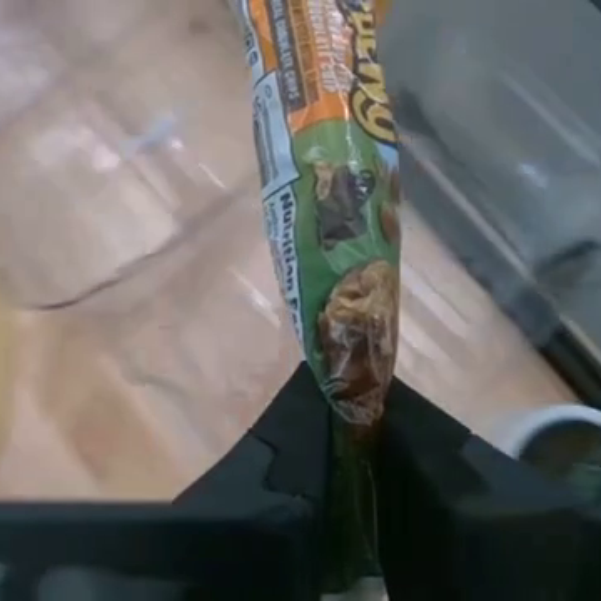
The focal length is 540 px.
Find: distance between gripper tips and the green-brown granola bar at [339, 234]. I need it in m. 0.037 m
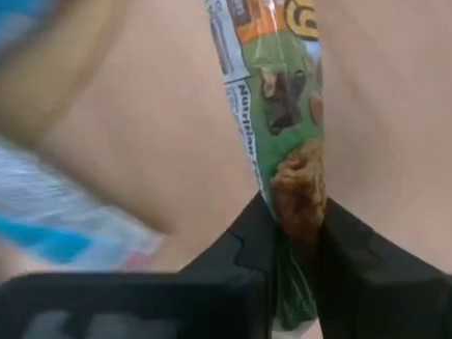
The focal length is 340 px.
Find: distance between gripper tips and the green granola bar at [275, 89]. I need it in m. 0.047 m
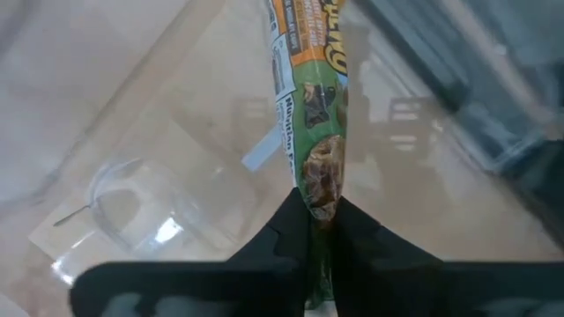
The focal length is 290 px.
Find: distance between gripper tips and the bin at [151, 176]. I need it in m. 0.105 m
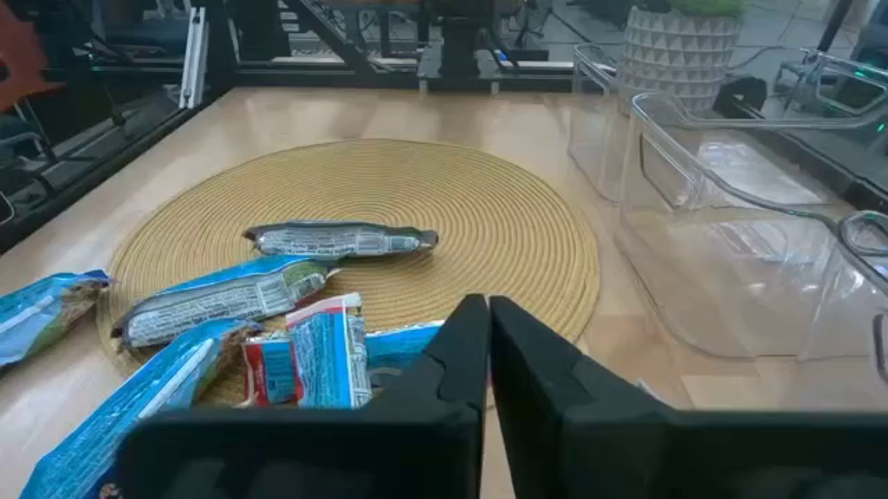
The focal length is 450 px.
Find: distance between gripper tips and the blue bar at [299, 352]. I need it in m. 0.140 m
